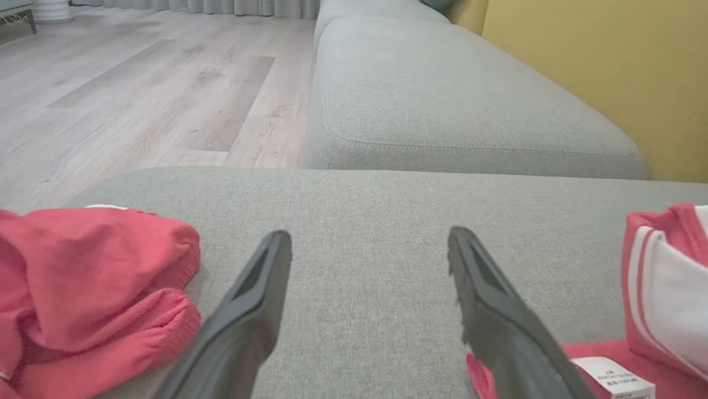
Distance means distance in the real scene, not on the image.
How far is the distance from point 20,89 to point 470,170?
73.50 inches

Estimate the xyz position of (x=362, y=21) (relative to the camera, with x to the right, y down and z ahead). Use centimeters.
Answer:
(3.0, -59.5, 134.6)

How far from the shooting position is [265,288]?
0.082 meters

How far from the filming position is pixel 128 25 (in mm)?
2798

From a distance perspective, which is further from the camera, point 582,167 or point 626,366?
point 582,167

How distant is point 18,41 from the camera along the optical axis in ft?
7.365

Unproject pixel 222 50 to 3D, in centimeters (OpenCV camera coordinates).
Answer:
(-75.8, -86.3, 236.0)

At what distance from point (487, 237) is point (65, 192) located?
3.552 ft

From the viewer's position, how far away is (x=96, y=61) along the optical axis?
2.018 meters

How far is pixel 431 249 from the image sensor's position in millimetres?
310

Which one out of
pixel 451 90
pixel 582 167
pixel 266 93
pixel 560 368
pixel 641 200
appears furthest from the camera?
pixel 266 93

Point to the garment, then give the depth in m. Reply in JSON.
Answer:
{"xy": [688, 305], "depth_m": 0.163}

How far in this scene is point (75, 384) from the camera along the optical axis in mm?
187

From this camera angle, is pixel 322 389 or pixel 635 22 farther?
pixel 635 22

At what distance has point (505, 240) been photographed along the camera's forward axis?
32.5cm

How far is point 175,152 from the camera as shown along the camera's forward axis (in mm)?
1236

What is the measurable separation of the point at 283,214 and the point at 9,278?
19.5cm

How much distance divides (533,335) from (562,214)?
1.108 feet
